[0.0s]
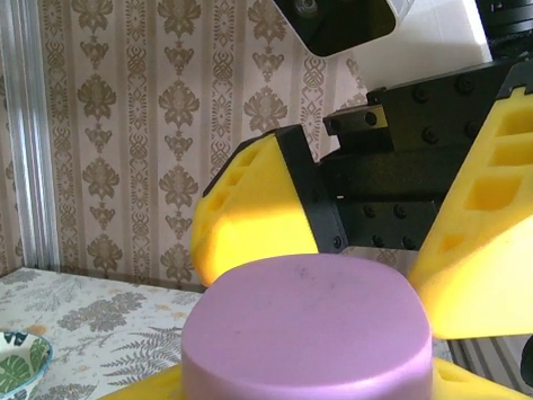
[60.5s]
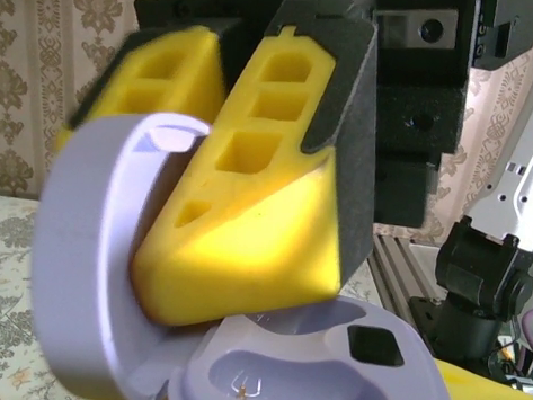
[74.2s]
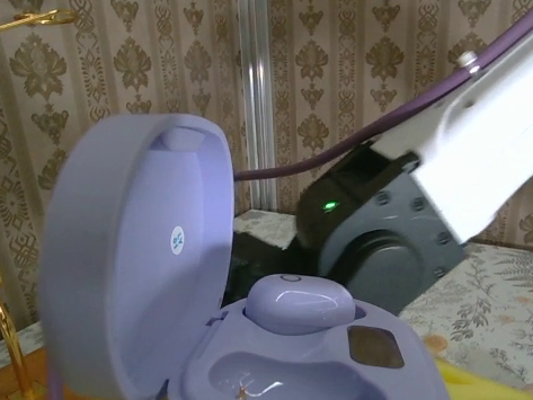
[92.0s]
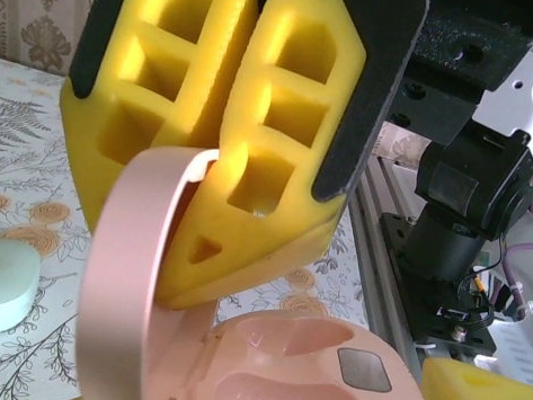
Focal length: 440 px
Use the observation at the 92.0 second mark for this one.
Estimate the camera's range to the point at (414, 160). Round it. approximately 0.69 m
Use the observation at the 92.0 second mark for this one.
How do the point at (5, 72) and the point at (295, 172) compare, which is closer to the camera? the point at (295, 172)
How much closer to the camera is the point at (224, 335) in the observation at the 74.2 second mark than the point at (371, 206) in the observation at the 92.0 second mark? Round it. 0.45 m
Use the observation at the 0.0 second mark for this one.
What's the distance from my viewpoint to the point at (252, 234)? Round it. approximately 0.17 m
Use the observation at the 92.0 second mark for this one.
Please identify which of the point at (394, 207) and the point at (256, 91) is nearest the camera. the point at (256, 91)
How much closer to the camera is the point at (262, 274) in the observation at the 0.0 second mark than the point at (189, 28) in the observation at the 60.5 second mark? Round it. 0.03 m
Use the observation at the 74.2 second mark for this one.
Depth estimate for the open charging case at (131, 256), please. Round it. approximately 0.07 m
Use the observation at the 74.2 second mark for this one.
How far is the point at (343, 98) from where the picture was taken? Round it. approximately 0.82 m
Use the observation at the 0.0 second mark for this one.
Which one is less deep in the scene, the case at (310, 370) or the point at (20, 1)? the case at (310, 370)
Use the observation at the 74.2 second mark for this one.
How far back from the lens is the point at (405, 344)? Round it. approximately 0.07 m
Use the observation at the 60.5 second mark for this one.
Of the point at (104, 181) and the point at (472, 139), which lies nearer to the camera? the point at (104, 181)
